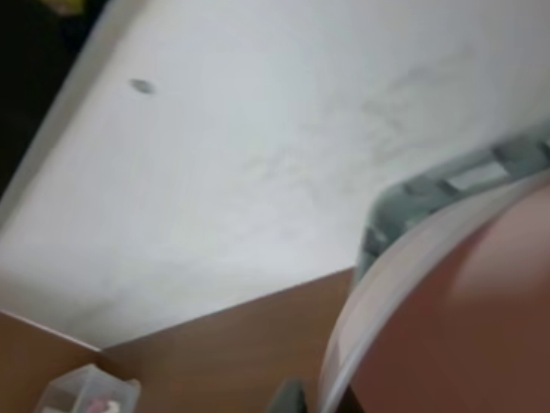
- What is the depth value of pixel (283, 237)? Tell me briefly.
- Roughly 61.2 cm.
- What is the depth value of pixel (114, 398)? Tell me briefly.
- Roughly 94.9 cm.
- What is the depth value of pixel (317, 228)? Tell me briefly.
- Roughly 57.5 cm.
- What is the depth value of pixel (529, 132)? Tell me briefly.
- Roughly 36.9 cm.
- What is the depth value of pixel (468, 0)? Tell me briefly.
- Roughly 30.9 cm.
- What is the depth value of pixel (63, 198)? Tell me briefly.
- Roughly 68.3 cm.
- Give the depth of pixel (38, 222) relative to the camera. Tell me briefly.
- The camera is 76.6 cm from pixel (38, 222).
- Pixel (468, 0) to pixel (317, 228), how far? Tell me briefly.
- I get 31.8 cm.
